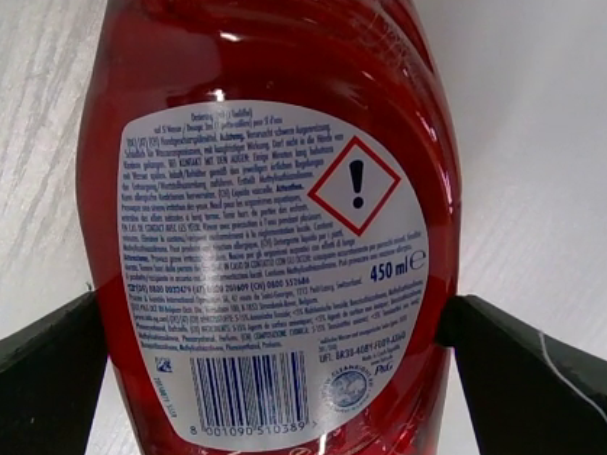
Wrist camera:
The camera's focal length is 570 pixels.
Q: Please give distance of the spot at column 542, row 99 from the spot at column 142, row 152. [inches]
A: 4.6
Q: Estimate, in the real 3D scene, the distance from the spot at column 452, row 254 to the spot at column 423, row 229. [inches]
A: 0.6
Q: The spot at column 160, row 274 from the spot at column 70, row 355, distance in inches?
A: 1.1
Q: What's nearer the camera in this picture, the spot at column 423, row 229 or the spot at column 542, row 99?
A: spot at column 423, row 229
